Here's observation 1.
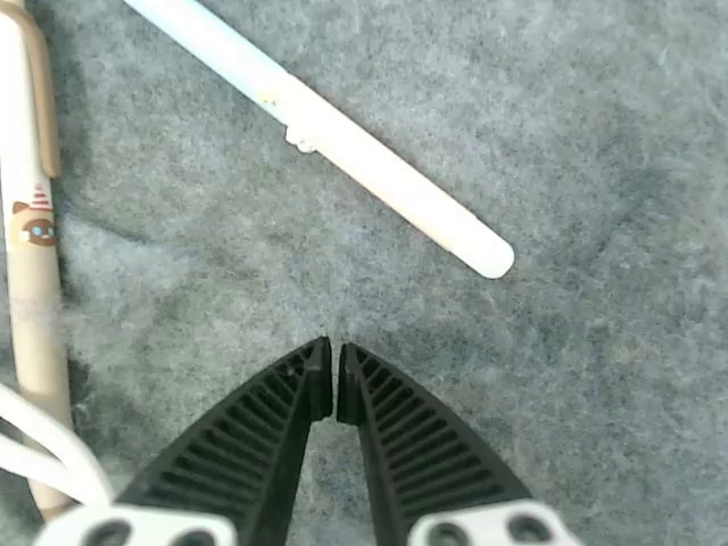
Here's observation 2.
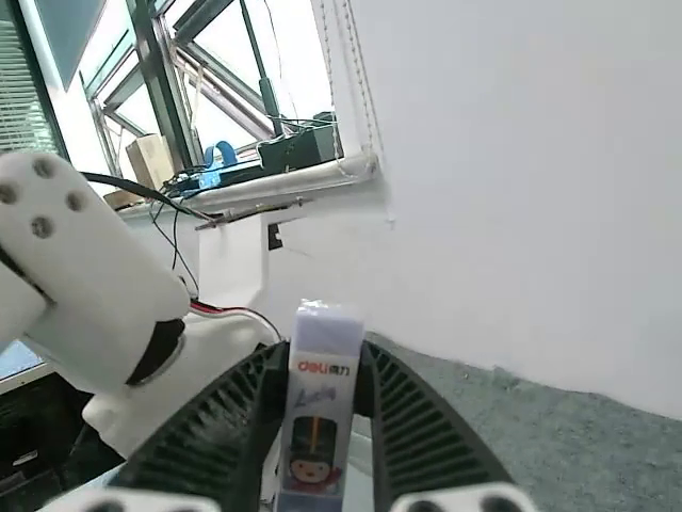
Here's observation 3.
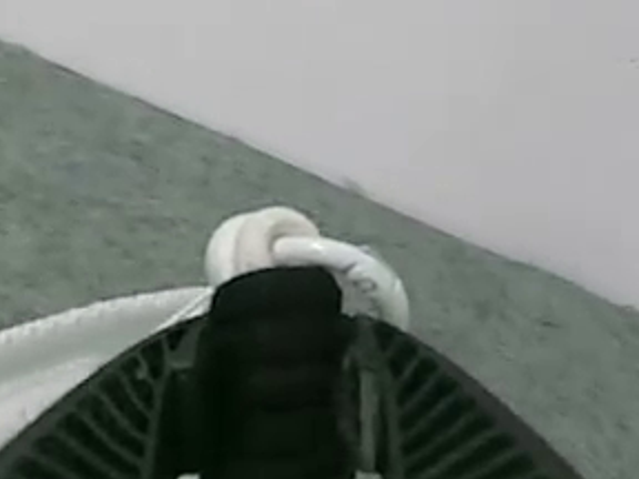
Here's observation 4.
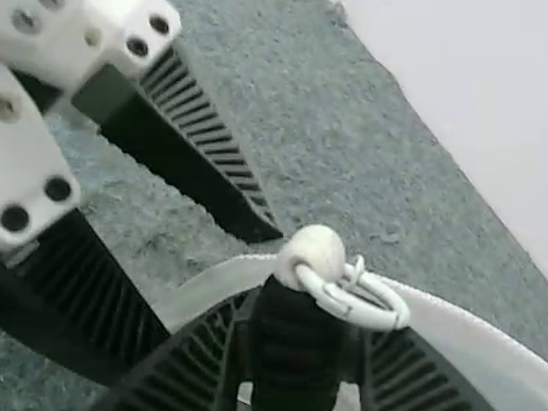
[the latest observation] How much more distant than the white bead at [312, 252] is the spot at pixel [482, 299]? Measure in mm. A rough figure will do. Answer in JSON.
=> {"answer_mm": 348}
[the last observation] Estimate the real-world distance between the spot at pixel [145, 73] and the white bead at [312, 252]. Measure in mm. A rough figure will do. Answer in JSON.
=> {"answer_mm": 68}
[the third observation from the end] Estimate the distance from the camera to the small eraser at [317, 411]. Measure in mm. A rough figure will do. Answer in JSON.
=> {"answer_mm": 119}
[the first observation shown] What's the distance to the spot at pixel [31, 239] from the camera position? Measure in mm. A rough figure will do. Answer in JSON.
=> {"answer_mm": 128}
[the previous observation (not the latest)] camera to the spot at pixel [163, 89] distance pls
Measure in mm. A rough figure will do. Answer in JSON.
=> {"answer_mm": 524}
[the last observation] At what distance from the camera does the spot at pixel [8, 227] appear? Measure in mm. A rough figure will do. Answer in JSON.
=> {"answer_mm": 123}
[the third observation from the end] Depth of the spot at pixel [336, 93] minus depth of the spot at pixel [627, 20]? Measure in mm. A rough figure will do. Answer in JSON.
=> {"answer_mm": 257}
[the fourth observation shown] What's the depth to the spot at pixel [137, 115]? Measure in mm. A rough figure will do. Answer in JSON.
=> {"answer_mm": 154}
